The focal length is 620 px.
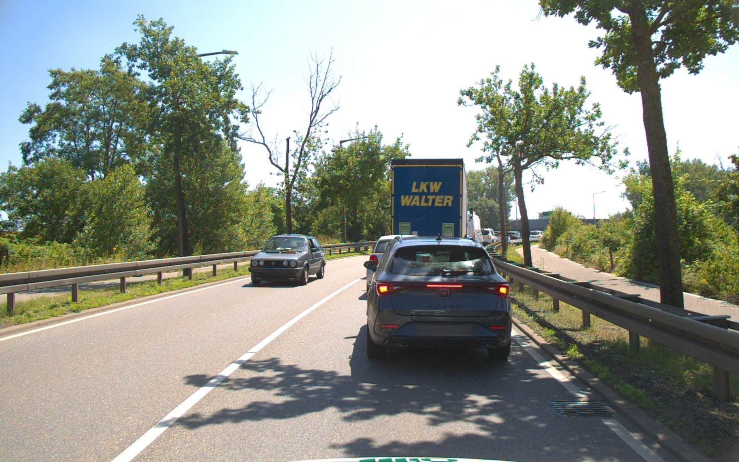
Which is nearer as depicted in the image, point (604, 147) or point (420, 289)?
point (420, 289)

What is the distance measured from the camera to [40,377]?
6.40 meters

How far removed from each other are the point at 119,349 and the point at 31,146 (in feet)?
135

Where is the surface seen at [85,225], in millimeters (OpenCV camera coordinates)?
(-15552, -91, 33277)

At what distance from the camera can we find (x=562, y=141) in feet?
56.6

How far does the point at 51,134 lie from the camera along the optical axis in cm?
4518

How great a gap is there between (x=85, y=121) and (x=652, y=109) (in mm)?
42198

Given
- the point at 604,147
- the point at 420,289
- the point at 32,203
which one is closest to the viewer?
the point at 420,289

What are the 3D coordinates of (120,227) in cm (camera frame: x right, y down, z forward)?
(-1184, 1, 2887)

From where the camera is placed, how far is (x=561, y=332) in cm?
877

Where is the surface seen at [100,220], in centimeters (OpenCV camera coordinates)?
(-1246, -30, 2817)

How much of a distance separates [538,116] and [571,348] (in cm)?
1130

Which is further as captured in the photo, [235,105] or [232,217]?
[232,217]

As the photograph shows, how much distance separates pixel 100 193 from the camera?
29.2 m

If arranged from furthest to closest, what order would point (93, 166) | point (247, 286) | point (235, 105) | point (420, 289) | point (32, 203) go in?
point (93, 166) → point (32, 203) → point (235, 105) → point (247, 286) → point (420, 289)

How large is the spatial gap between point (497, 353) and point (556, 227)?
33.0 metres

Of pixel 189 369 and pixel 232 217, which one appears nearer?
pixel 189 369

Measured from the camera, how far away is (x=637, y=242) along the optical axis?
55.9 feet

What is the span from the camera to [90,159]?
4177 centimetres

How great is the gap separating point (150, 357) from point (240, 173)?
28.8 meters

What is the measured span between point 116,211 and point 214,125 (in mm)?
10718

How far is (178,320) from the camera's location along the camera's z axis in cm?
1060

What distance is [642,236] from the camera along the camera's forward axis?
55.5ft
